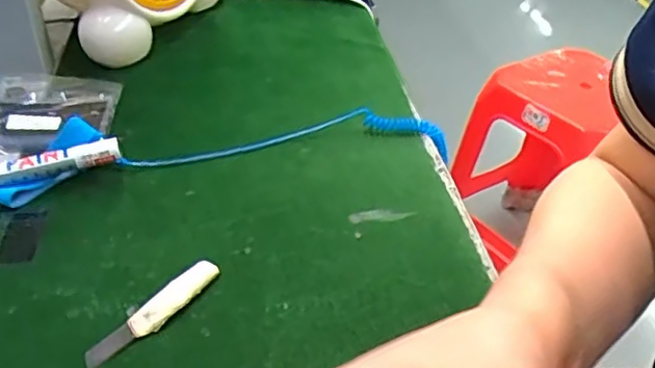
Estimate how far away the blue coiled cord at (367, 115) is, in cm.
47.1
